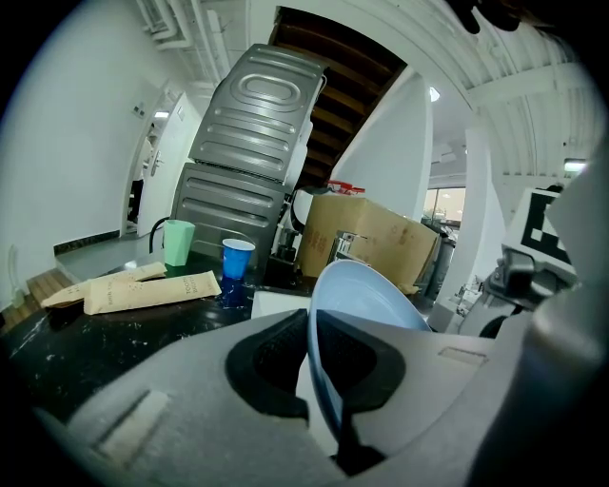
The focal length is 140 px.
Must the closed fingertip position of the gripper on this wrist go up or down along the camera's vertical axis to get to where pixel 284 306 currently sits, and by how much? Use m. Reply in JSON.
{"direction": "down", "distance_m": 0.113}

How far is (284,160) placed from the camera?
592 millimetres

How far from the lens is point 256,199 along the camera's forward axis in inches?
23.55

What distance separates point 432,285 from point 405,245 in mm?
1139

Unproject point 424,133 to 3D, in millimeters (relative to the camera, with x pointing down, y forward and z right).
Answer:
(-768, 722, 855)

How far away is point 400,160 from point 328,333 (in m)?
1.33

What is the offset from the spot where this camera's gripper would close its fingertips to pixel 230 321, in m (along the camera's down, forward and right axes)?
(0.066, 0.065, -0.117)

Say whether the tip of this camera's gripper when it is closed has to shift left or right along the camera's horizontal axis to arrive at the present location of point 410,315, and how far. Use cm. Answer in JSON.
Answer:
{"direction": "right", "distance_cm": 13.4}

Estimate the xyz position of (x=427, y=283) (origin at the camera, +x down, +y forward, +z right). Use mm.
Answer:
(423, 1088, 1136)

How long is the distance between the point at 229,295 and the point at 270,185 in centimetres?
50.2

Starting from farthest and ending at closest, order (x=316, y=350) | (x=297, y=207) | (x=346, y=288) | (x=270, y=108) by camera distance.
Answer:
(x=297, y=207) → (x=270, y=108) → (x=346, y=288) → (x=316, y=350)

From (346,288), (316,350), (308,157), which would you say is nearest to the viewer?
(316,350)

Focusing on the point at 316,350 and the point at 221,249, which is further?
the point at 221,249

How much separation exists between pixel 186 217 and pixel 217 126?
1.414 feet

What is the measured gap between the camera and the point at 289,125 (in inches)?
22.03

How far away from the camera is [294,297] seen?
0.34 metres

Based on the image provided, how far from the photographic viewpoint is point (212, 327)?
15.2cm

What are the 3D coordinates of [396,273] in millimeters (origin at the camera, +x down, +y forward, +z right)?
(151, 562, 391)

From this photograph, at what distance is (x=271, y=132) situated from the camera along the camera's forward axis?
1.795ft

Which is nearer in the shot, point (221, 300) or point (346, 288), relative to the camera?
point (346, 288)

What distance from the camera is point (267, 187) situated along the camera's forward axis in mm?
600

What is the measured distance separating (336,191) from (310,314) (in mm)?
727

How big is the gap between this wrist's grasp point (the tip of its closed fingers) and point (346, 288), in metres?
0.06

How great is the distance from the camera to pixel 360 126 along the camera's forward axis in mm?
1378

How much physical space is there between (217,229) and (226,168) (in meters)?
0.27

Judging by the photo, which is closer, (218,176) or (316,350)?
(316,350)

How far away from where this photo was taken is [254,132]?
0.53 meters
